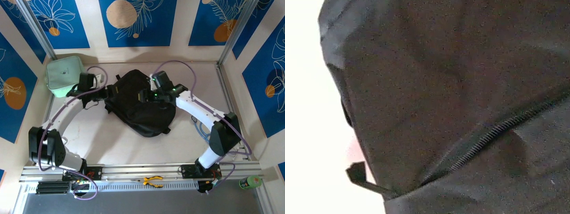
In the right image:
Input: Along the viewing direction, how far away is the zipper at pixel (528,114)? (Unit: cm) No need to be exact.
Output: 17 cm
Input: Distance of pixel (495,102) from the lens? (Unit: cm) No need to be exact.
Output: 18 cm
Input: How far off is pixel (359,167) from whoever took this picture? (Unit: cm) No need to be exact.
Output: 21 cm
Input: What's the distance from my viewpoint to pixel (559,11)? (Unit: cm) No need to be exact.
Output: 17 cm
